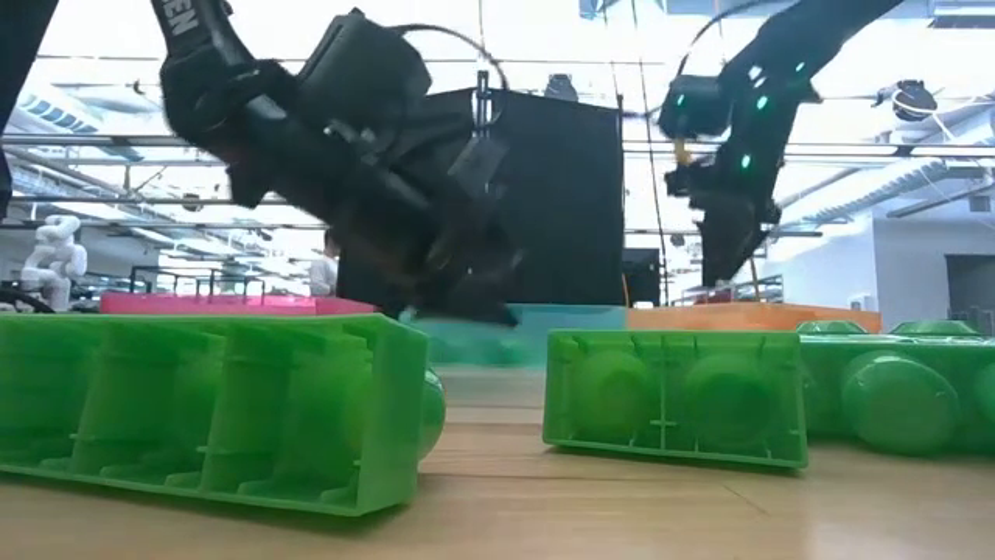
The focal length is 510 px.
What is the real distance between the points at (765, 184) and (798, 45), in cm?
13.2
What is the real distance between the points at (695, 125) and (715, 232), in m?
0.12
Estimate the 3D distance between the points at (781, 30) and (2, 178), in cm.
68.2
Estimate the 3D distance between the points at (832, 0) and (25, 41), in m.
0.69
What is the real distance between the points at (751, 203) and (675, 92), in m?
0.17
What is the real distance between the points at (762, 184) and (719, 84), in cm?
11.8
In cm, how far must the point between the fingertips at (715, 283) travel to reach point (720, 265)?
5.5
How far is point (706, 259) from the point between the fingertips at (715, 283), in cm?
5.7
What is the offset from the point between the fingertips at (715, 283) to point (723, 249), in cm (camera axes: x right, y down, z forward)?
-1.5, -3.5, -5.4
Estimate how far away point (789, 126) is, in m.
0.51
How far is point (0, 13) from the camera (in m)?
0.37
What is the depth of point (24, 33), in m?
0.39
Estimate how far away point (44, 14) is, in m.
0.40
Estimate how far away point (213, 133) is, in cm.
32.8
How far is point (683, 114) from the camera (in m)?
0.55
